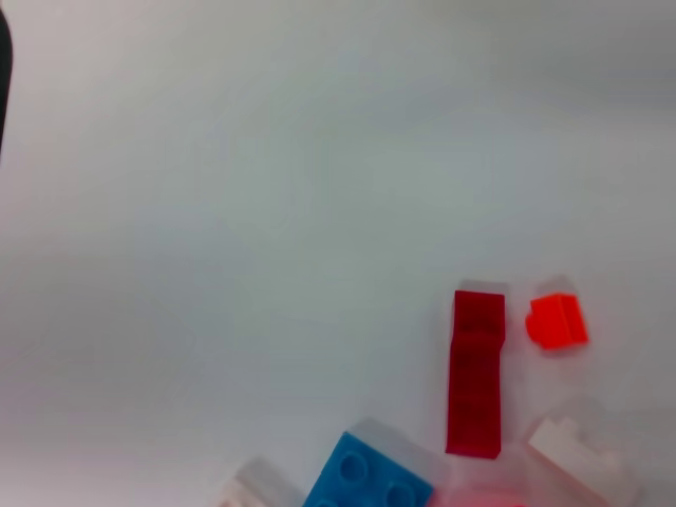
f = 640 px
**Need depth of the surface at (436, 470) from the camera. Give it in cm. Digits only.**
19.3

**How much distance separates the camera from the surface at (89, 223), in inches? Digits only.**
8.7

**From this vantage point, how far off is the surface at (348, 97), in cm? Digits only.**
22.5

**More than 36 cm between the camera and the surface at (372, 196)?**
Nope

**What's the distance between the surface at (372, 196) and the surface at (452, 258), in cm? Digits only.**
3.4

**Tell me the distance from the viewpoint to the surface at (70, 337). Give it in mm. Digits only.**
212

